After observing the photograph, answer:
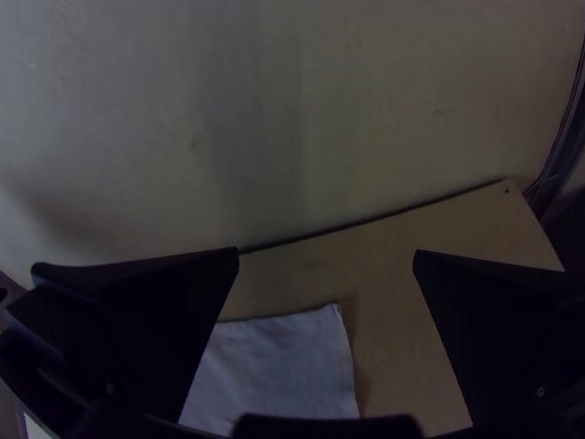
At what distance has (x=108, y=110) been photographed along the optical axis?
21.8 centimetres

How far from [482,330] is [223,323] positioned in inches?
13.33

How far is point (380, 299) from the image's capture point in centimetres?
30.4

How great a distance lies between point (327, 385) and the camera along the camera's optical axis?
0.877 ft

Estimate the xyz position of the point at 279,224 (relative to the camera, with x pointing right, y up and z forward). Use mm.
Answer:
(-18, -7, 377)

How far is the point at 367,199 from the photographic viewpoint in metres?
0.348

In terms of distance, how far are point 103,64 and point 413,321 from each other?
40.6 centimetres

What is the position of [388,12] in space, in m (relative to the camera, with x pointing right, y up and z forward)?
(0.072, 0.161, 0.164)

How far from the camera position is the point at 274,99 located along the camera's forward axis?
22.9 cm

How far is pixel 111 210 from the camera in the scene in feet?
1.108

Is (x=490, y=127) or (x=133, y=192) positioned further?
(x=133, y=192)

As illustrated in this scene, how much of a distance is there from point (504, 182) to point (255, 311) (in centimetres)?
39.3

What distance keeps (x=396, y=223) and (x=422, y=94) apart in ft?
0.576

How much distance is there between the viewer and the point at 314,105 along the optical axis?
0.774ft

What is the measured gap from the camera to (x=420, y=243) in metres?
0.323

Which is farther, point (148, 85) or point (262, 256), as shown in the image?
point (262, 256)

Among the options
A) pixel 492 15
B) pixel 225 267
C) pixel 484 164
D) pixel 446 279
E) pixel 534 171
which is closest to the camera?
pixel 446 279

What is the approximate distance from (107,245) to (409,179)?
0.488m

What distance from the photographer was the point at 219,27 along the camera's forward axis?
0.172 metres

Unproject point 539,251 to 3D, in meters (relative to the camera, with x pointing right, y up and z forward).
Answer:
(0.308, -0.054, 0.251)

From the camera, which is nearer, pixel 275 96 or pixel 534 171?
pixel 275 96

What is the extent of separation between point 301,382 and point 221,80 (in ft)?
1.036

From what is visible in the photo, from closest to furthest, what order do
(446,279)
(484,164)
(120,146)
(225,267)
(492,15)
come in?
1. (446,279)
2. (225,267)
3. (492,15)
4. (120,146)
5. (484,164)
